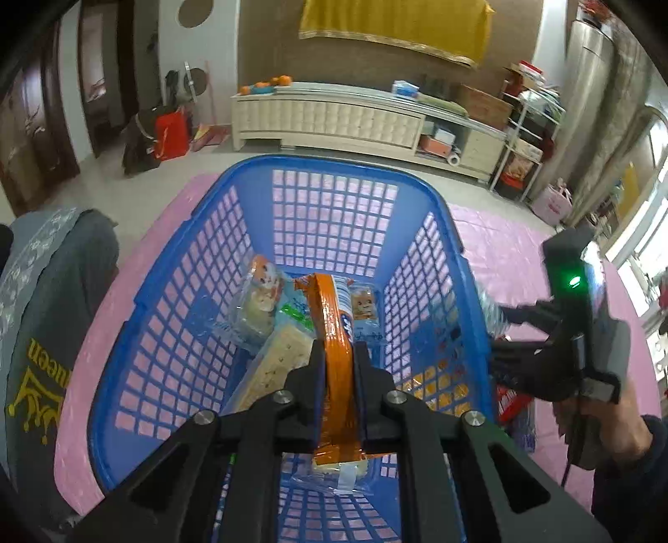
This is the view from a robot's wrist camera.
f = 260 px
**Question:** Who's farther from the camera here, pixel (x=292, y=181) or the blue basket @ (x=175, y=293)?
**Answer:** pixel (x=292, y=181)

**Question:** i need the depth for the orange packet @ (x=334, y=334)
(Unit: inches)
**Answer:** 5

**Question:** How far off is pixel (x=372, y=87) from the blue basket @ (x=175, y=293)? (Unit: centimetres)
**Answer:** 166

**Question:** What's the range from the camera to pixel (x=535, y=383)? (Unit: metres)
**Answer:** 0.11

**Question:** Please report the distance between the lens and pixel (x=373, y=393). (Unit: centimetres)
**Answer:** 8

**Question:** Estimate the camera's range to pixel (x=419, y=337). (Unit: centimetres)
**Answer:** 16

